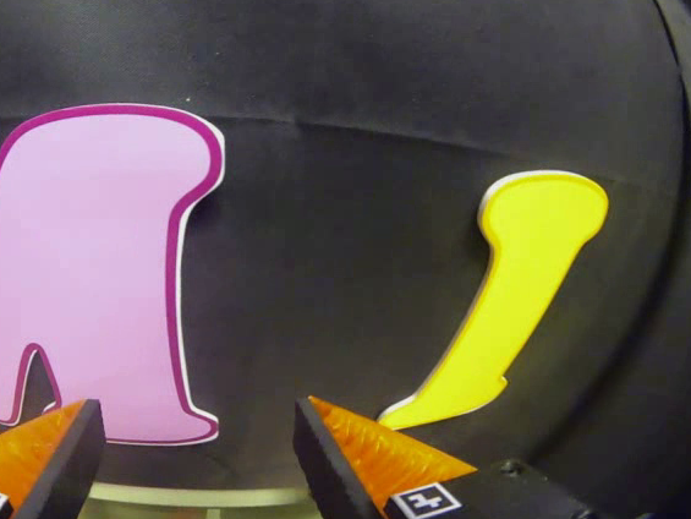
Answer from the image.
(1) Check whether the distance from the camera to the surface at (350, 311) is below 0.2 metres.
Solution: Nope.
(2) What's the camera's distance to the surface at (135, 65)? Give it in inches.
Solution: 5.9
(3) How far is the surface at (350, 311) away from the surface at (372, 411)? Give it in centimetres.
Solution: 14.2
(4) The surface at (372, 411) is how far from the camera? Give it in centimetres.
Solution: 34.1
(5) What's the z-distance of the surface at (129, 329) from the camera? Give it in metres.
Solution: 0.214
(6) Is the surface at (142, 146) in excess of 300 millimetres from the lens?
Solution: Nope.
